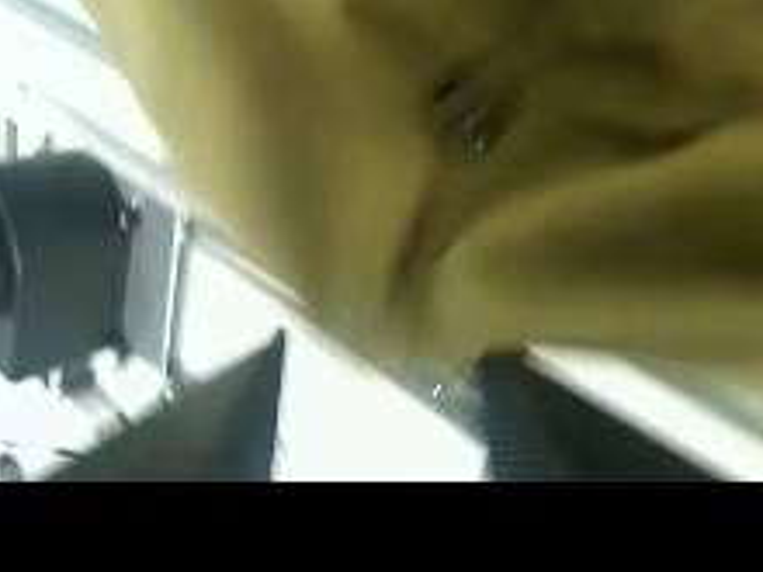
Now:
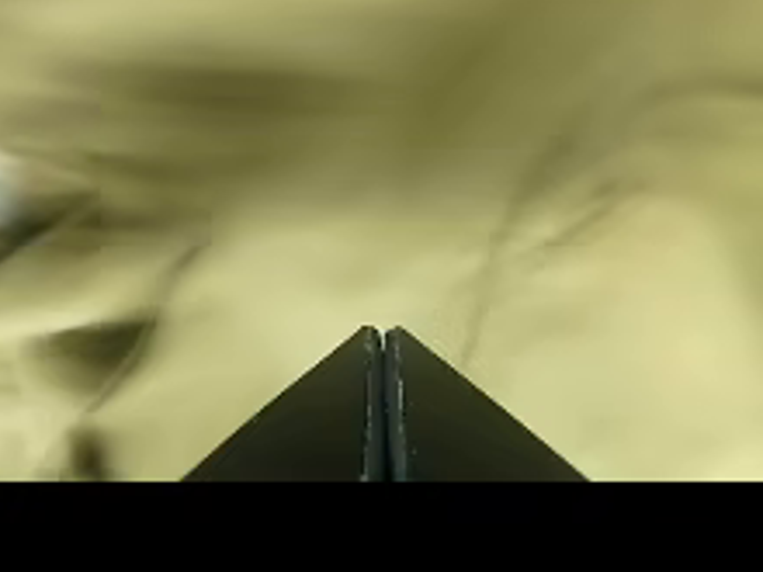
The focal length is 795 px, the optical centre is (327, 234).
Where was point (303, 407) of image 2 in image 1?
on the gripper
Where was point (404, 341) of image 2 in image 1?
on the gripper
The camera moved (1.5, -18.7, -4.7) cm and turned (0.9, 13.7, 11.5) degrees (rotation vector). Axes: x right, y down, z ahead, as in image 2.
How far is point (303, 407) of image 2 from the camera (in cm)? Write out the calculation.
Same point in image 1: it moves with the camera, so can't triangulate
Depth by eye ≈ 12.2 cm
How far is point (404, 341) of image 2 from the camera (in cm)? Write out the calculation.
Same point in image 1: it moves with the camera, so can't triangulate
Depth by eye ≈ 15.5 cm
